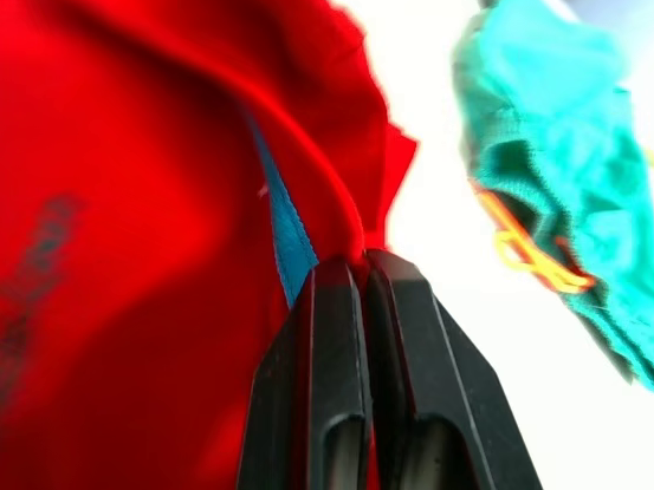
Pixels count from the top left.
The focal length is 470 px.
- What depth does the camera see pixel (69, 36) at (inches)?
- About 5.6 in
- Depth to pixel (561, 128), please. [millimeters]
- About 280 mm
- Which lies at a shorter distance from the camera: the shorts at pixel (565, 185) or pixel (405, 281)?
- Pixel (405, 281)
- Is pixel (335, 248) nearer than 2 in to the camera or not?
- No
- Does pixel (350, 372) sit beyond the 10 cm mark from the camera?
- No
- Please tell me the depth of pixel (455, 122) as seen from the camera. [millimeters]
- About 270 mm
